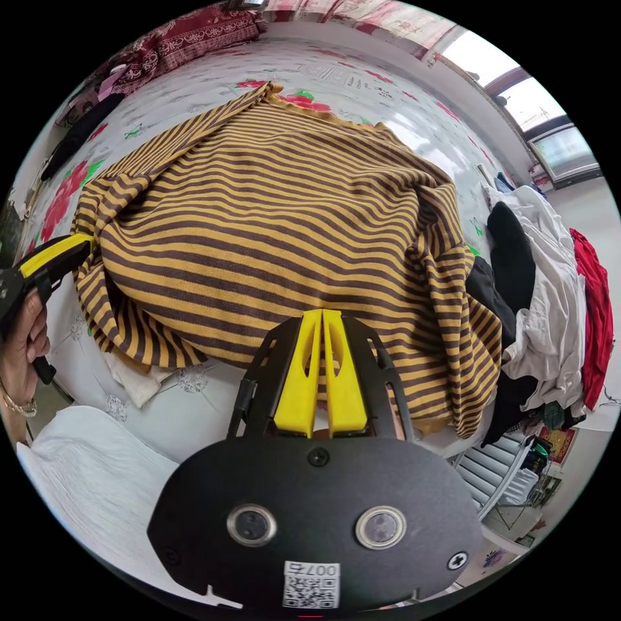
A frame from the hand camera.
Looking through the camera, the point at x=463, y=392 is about 5.6 inches away.
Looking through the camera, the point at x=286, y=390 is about 2.7 inches away.
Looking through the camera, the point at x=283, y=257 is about 5.0 inches away.
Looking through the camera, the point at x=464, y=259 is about 5.7 inches away.
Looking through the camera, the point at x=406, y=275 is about 6.8 inches away.
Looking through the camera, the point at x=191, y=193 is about 4.9 inches away.
